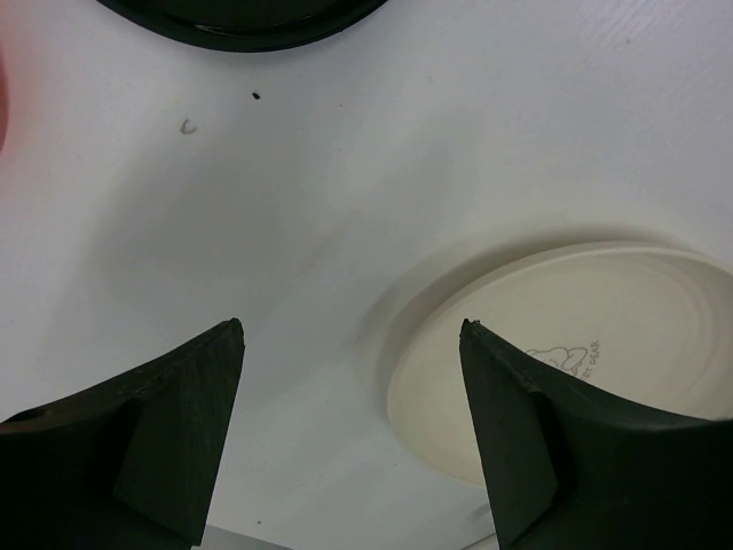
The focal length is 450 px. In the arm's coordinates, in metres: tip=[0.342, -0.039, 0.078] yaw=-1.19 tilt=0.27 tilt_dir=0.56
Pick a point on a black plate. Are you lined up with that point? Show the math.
Black plate: at (230, 25)
Going straight down, the gripper lands at: (362, 230)
Offset right in the image ≈ -0.040 m
Offset up in the image ≈ 0.085 m
Image right, in the arm's axes = (cos(yaw), sin(yaw)) = (cos(-1.19), sin(-1.19)) = (0.372, -0.928)
Image up, in the arm's axes = (-sin(yaw), cos(yaw)) = (0.928, 0.372)
Move = offset right · image right + offset up · image up = -0.040 · (0.372, -0.928) + 0.085 · (0.928, 0.372) = (0.064, 0.069) m
Target = tip + move = (0.342, -0.039) + (0.064, 0.069) = (0.406, 0.030) m
Length of the move = √(0.064² + 0.069²) = 0.094 m
Lined up (within 0.02 m)? 0.094 ≥ 0.02, so no
